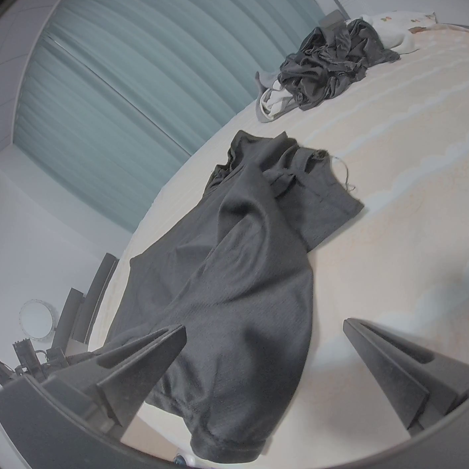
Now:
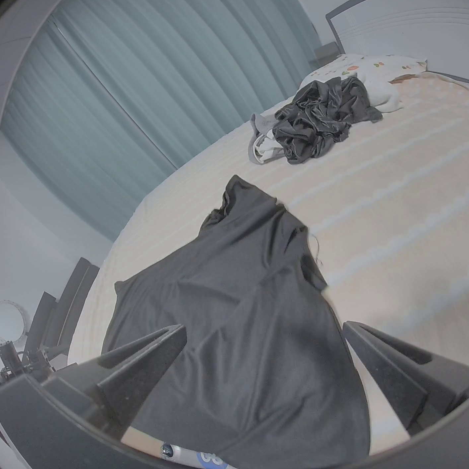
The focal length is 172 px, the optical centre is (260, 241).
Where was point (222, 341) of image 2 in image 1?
[213, 313]
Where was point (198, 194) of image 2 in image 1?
[207, 166]
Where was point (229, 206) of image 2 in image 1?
[235, 162]
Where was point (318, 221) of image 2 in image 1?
[342, 146]
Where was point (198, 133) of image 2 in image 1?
[210, 119]
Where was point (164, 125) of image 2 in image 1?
[175, 114]
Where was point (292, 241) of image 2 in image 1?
[309, 172]
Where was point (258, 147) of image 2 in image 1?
[266, 103]
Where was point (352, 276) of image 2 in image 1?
[406, 196]
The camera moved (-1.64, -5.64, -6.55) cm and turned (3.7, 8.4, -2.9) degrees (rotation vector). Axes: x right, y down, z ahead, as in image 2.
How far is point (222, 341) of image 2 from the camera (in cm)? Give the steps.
Same point in image 1: (213, 313)
Lens distortion: too large to triangulate
Estimated depth ≈ 19.5 cm
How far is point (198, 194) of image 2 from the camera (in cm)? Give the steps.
Same point in image 1: (207, 166)
Lens distortion: too large to triangulate
Estimated depth ≈ 57.4 cm
